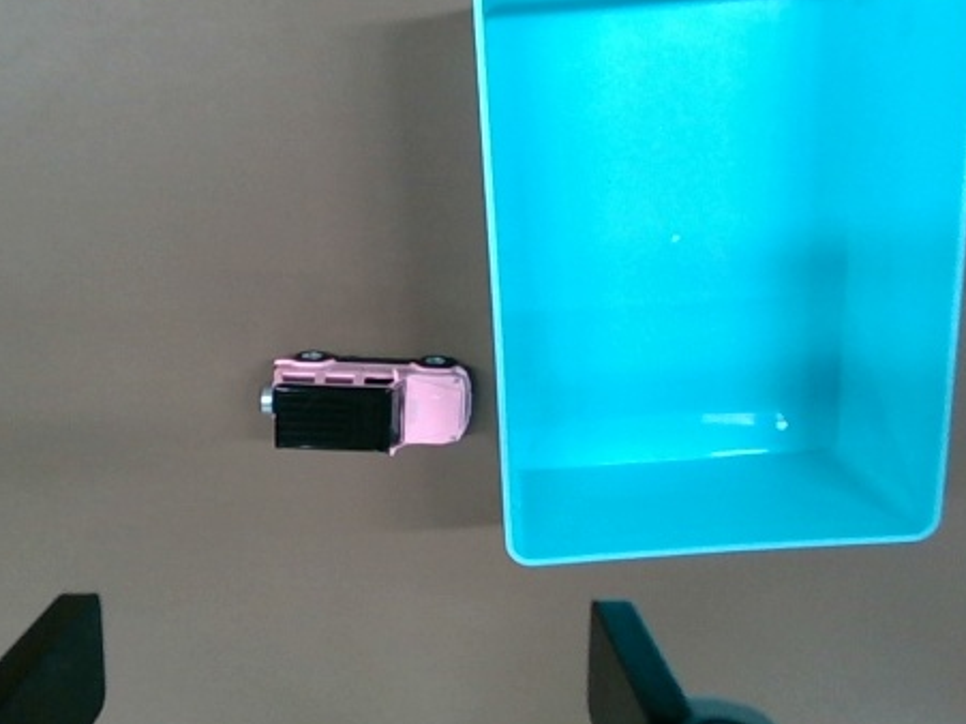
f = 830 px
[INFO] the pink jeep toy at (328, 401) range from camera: 50 cm
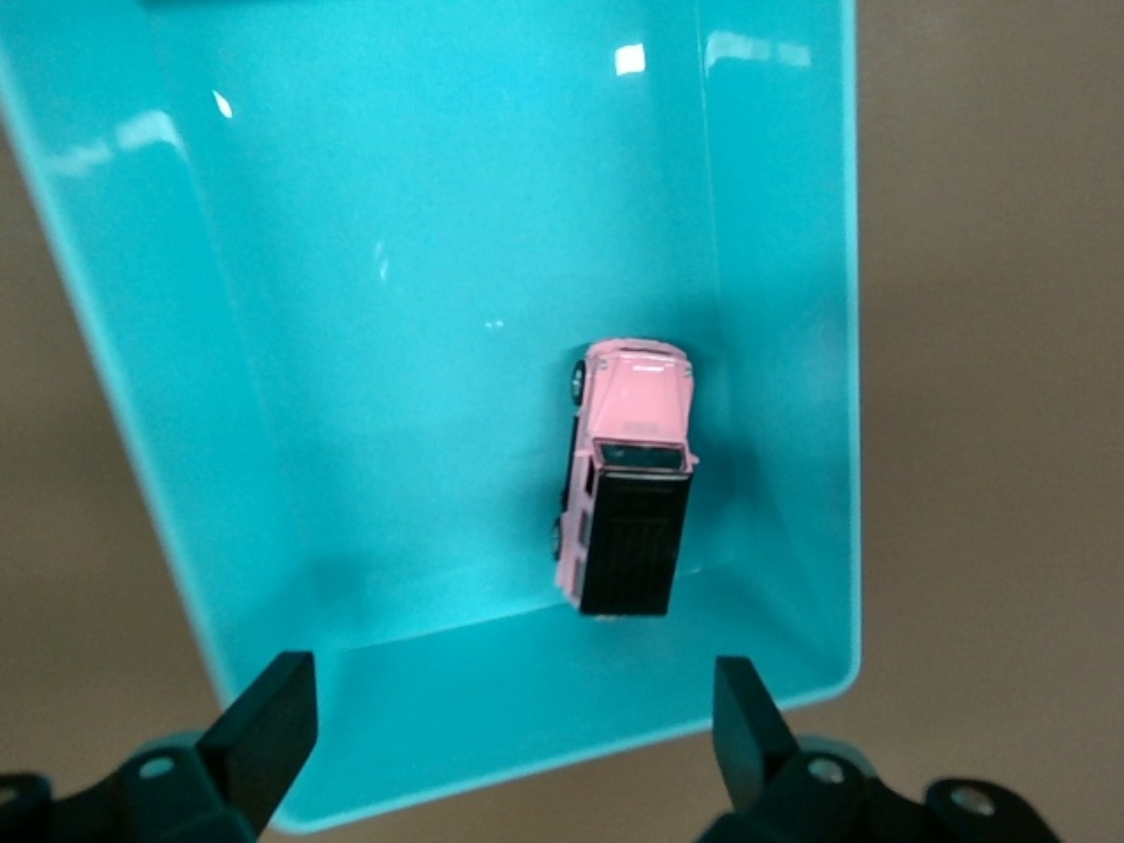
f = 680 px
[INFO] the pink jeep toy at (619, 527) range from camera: 30 cm
